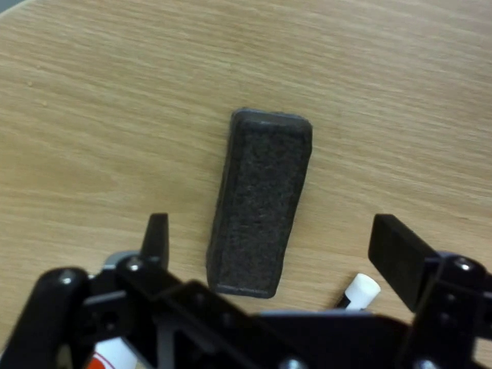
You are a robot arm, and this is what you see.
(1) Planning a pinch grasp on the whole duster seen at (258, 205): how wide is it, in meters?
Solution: Something like 0.052 m.
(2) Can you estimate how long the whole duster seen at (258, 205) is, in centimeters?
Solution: I'd say 12.9 cm.
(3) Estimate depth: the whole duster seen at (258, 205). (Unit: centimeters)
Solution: 24.6 cm, roughly.
